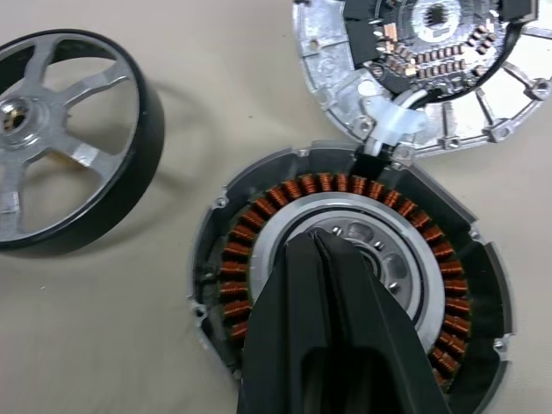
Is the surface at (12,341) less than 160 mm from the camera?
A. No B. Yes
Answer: B
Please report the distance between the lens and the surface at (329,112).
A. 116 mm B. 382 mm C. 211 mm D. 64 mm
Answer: A
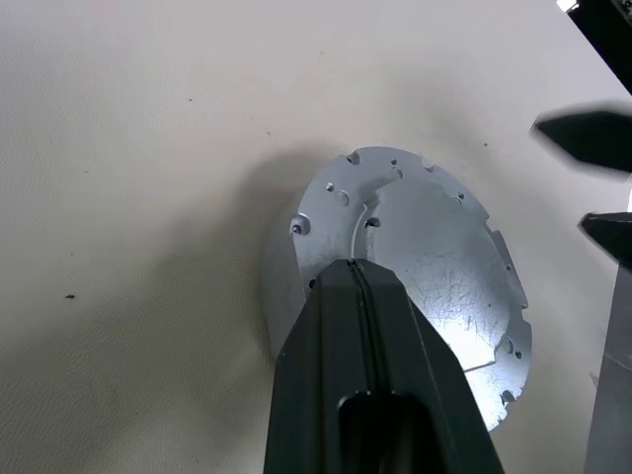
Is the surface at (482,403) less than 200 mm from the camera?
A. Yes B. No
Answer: A
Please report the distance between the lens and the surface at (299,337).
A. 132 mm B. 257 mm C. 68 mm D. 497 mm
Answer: C
